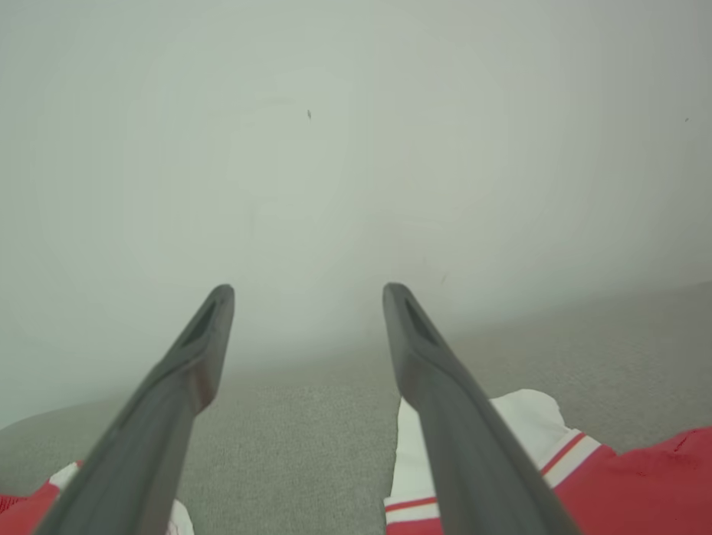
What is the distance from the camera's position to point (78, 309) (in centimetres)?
42.8

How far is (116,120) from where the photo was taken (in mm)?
381

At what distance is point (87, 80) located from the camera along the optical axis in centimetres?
36.2

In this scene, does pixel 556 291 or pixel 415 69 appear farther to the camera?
pixel 556 291

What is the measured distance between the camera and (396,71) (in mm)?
457

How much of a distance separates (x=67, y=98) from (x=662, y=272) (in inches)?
35.99

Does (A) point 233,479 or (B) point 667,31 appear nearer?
(A) point 233,479

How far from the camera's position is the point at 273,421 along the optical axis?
31.9cm

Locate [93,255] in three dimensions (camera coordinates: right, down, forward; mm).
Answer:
(-316, -16, 415)

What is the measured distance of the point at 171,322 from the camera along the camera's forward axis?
18.54 inches

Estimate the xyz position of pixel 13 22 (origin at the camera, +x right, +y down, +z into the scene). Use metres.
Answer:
(-0.337, -0.245, 0.326)

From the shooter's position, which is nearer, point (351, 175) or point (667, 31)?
point (351, 175)

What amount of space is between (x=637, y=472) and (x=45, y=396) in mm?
643

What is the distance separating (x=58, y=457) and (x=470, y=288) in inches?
21.65

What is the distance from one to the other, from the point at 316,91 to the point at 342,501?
16.15 inches

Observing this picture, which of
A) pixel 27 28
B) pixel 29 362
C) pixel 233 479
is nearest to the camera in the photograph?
pixel 233 479

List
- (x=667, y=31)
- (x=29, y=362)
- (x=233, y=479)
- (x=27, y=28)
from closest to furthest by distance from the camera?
(x=233, y=479) < (x=27, y=28) < (x=29, y=362) < (x=667, y=31)

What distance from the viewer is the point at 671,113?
593 mm

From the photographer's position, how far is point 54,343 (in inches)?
16.99

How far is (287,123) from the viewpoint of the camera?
0.437 meters

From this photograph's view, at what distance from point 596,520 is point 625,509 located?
0.021 m

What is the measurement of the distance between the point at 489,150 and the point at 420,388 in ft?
1.641

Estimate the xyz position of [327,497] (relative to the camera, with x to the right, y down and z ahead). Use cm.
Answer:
(-1.9, 16.1, 25.2)
